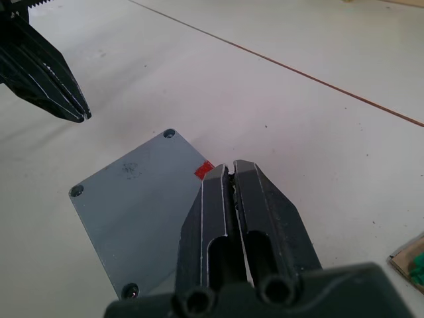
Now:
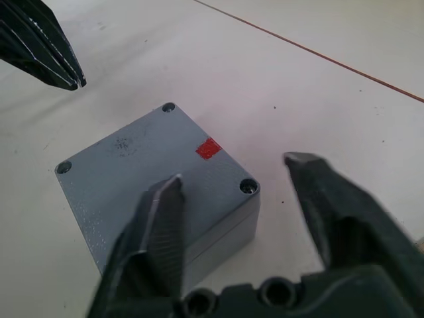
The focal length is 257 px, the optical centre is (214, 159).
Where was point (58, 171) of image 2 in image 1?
[71, 194]
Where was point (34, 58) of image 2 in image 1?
[47, 97]
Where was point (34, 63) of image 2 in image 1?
[47, 101]
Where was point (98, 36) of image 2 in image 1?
[99, 63]
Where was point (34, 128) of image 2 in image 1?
[42, 152]
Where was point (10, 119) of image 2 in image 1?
[20, 145]
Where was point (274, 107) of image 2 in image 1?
[266, 126]
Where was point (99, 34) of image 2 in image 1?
[100, 60]
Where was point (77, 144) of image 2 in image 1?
[83, 166]
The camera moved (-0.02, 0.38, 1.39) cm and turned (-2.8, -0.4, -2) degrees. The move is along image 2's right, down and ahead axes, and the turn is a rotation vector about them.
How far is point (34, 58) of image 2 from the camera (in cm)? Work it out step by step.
Same point in image 1: (47, 97)
Lens distortion: too large to triangulate
Depth by eye: about 11.3 cm
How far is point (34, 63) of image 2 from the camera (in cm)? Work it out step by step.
Same point in image 1: (47, 101)
Lens distortion: too large to triangulate
Depth by eye: about 11.5 cm
